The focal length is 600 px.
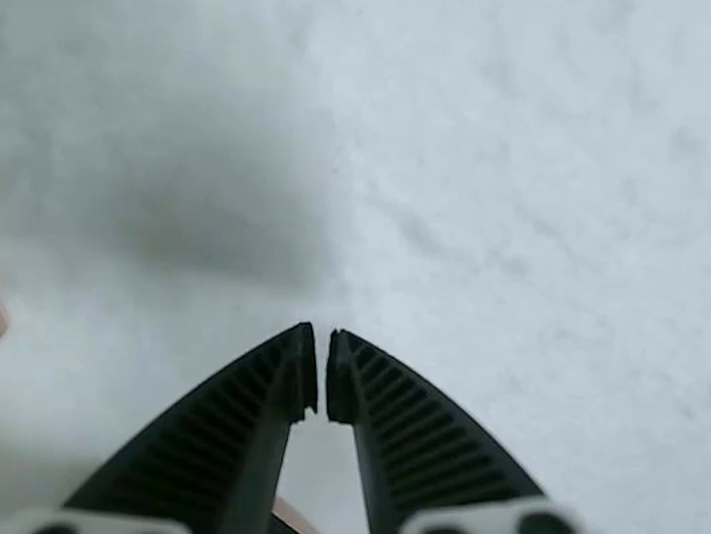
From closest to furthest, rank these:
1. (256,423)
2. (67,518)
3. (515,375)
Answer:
(67,518) → (256,423) → (515,375)

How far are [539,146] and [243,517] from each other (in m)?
0.086

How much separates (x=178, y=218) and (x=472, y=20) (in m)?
0.073

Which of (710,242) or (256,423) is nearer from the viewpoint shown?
(256,423)

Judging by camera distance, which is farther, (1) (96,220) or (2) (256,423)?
(1) (96,220)

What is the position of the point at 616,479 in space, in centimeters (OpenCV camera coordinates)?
(7.0, 5.7, 16.3)

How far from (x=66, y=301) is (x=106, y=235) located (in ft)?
0.075

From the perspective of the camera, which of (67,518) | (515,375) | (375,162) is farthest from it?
(515,375)

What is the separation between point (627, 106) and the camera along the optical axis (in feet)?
0.376

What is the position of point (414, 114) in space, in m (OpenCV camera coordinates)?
(0.012, -0.030, 0.118)

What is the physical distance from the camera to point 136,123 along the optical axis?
0.122m

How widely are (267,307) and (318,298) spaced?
1.3 cm

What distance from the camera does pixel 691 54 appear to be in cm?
10.9

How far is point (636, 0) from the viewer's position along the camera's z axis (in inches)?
4.16

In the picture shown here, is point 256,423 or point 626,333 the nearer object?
point 256,423

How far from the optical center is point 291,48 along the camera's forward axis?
4.46 inches

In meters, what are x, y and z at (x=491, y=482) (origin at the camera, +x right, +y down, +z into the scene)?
(0.019, 0.031, 0.086)

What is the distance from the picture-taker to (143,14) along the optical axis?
0.112 m

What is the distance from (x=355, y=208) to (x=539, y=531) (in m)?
0.074

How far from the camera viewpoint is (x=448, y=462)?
0.091 meters

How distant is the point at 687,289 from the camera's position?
0.133m

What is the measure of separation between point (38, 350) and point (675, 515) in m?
0.177

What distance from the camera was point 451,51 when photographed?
11.2 centimetres
